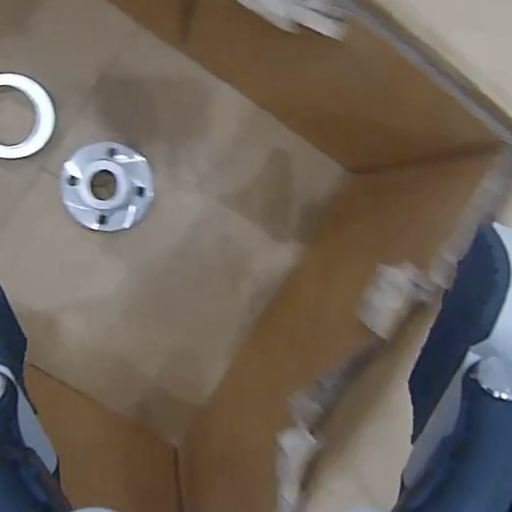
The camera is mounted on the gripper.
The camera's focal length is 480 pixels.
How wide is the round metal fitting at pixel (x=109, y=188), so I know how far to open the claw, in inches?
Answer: 2.2 in
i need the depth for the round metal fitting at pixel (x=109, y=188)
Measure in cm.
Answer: 30.7 cm
